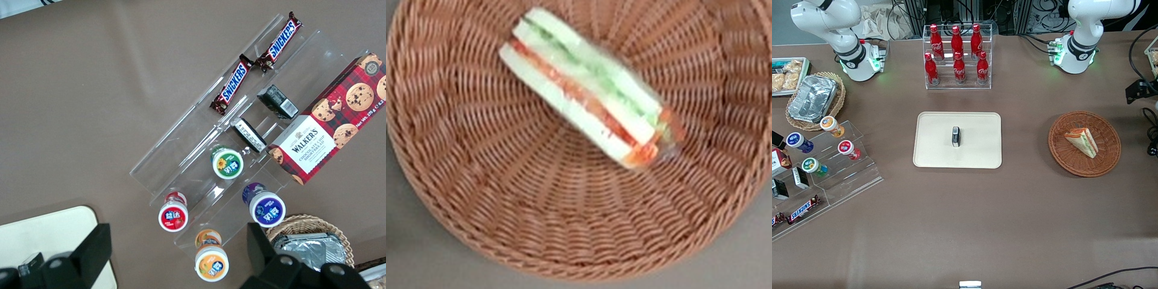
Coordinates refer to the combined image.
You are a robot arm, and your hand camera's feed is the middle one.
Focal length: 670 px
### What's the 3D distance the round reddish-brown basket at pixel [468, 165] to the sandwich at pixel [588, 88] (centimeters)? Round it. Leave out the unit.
14

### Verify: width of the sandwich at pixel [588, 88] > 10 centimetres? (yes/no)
no

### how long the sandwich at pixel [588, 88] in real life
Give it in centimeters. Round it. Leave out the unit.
16

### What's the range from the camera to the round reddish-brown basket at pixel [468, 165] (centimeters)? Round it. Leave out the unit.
53

